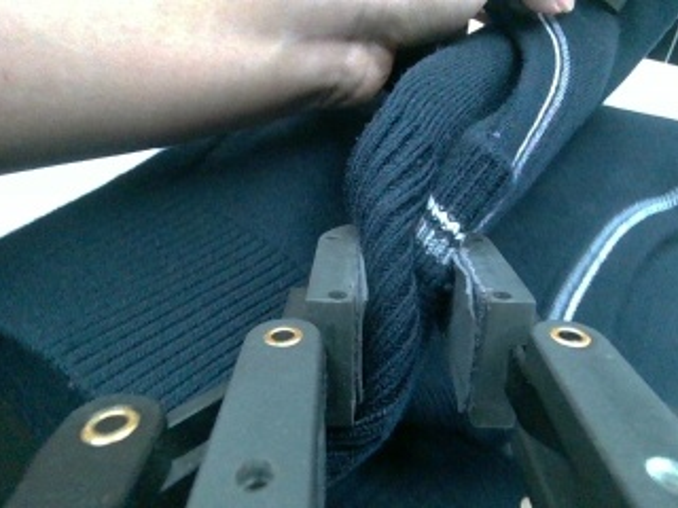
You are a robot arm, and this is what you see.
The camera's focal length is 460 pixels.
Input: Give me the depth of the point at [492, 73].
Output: Around 0.153 metres.
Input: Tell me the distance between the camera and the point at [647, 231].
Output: Around 0.191 metres.
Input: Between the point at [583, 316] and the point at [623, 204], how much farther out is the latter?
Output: Around 0.031 metres.
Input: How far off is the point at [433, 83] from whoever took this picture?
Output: Around 0.127 metres.
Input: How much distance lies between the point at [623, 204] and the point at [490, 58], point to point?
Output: Around 0.097 metres.
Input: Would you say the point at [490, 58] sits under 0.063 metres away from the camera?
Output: No.
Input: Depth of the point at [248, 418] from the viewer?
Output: Around 0.056 metres.
